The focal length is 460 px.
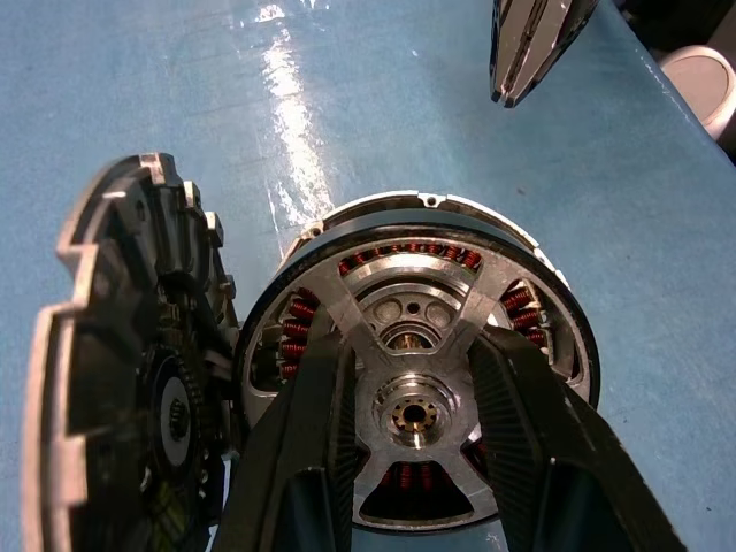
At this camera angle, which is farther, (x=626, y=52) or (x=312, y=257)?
(x=626, y=52)

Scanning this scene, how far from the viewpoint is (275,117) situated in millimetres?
202

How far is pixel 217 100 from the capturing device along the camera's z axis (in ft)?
0.673

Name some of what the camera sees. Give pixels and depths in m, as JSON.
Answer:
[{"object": "spoked rotor", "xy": [414, 420], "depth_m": 0.099}]

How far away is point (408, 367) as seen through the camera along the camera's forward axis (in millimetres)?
93

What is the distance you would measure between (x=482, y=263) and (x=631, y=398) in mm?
117

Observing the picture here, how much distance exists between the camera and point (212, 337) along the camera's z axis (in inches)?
3.69

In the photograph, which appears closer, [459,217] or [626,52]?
[459,217]

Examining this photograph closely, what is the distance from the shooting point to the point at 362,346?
0.092m

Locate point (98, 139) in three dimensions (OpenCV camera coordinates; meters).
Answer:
(-0.120, -0.062, 0.199)

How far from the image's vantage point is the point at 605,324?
0.561ft

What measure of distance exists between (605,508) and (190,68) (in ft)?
0.757

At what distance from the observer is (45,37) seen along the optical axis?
217 mm

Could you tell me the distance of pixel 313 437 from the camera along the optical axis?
64mm

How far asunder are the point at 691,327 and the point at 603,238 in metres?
0.046

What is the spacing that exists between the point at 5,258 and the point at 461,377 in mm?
191

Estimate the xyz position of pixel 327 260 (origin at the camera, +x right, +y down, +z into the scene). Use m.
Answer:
(-0.008, -0.003, 0.084)

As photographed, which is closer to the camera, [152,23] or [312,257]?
[312,257]
